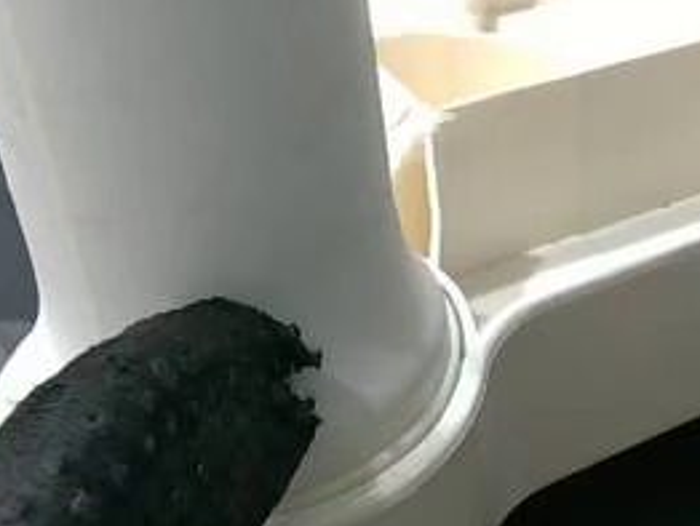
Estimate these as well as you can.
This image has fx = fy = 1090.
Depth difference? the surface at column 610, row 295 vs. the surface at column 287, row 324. 2.9 cm
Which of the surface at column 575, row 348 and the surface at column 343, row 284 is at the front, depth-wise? the surface at column 343, row 284
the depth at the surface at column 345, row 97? 10.5 cm
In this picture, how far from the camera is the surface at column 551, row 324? 13.0 cm
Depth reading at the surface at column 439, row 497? 11.8 cm
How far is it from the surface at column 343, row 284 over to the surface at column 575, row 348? 4.2 cm
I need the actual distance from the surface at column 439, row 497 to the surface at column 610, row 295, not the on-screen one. 3.5 cm
